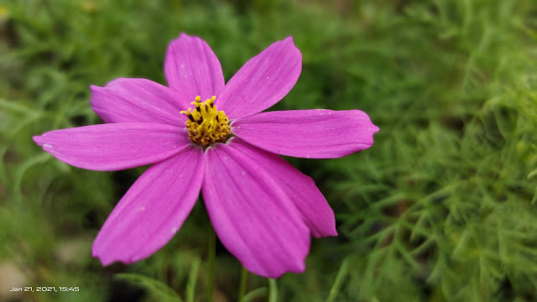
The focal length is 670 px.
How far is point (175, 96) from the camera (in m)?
0.15
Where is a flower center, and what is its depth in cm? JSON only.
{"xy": [206, 122], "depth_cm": 14.0}
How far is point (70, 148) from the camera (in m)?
0.13
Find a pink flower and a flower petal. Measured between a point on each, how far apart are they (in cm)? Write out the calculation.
Pink flower: at (212, 157), depth: about 13.7 cm
Flower petal: at (114, 144), depth: about 13.3 cm
Gap in the image plane: about 1.9 cm
Depth gap = 13.7 - 13.3 = 0.4 cm
Total distance = sqrt(gap in the image plane^2 + depth gap^2) = sqrt(1.9^2 + 0.4^2) = 1.9 cm
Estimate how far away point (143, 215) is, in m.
0.12
